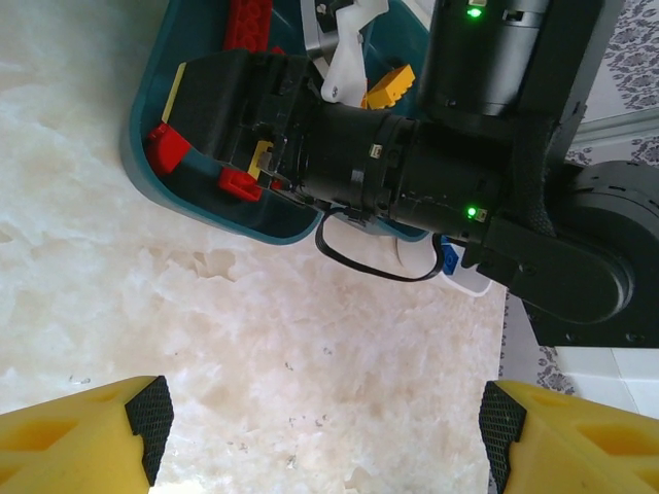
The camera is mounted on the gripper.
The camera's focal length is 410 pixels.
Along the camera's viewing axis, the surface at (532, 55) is 15 centimeters out.
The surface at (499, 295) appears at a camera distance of 73 centimeters.
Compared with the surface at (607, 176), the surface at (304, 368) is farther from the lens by 24 centimeters.
